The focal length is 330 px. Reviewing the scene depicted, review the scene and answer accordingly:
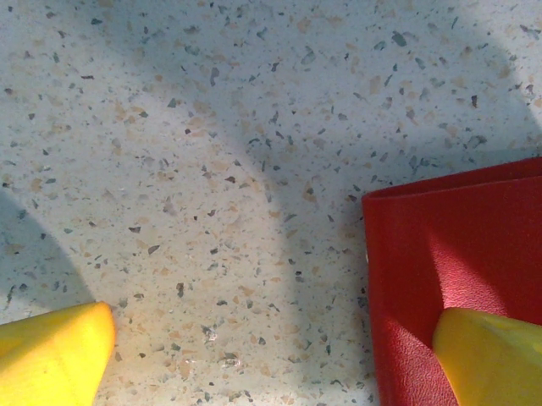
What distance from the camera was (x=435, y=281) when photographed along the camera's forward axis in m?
0.089

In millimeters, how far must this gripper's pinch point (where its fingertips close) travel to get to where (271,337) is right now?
10

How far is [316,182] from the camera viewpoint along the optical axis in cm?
9.7

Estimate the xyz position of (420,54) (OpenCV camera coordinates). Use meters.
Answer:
(0.044, -0.043, 0.096)

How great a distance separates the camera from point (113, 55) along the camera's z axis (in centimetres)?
9.0

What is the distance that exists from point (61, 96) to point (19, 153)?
0.020 m

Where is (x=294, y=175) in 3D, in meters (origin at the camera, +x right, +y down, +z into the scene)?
(0.007, -0.008, 0.096)

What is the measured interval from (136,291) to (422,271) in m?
0.081

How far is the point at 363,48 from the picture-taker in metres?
0.094

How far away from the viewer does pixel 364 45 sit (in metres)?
0.094

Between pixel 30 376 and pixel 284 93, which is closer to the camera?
pixel 30 376

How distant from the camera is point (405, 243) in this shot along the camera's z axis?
0.286 ft

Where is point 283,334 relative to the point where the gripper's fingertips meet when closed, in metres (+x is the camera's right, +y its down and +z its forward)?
(0.002, 0.006, 0.007)

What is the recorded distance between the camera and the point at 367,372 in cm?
10.3

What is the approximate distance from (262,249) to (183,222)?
2.4cm

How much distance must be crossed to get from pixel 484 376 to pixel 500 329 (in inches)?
0.46

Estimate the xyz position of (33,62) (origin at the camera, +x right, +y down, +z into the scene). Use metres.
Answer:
(-0.065, -0.038, 0.089)

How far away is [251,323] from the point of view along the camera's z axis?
99 mm

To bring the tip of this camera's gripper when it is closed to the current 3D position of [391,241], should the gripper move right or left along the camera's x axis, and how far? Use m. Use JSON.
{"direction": "right", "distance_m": 0.031}

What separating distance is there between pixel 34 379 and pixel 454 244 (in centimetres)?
10.3

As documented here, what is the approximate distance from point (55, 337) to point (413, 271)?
0.088m

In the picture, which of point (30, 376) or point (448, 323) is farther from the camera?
point (448, 323)

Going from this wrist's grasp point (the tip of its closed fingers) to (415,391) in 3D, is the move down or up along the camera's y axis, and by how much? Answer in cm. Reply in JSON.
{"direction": "down", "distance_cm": 2.1}

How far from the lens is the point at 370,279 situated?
0.091 m

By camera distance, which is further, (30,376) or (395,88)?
(395,88)
